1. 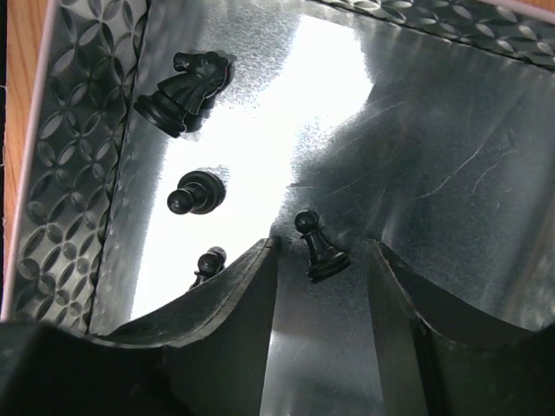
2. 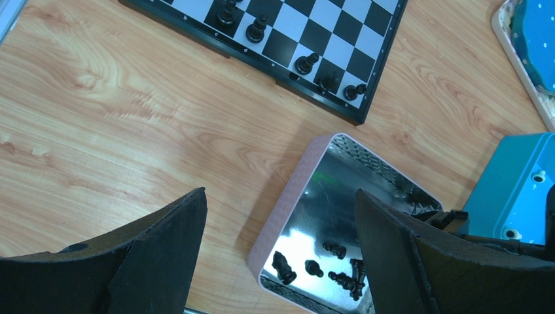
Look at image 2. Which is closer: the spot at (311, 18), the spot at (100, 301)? The spot at (100, 301).
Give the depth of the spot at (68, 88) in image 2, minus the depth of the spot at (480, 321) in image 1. 0.180 meters.
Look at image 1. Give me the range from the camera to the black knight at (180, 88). 0.140 meters.
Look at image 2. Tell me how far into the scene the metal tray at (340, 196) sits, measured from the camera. 0.338 meters.
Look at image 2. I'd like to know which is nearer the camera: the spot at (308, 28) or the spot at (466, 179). The spot at (308, 28).
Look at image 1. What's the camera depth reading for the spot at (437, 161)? 0.139 meters.
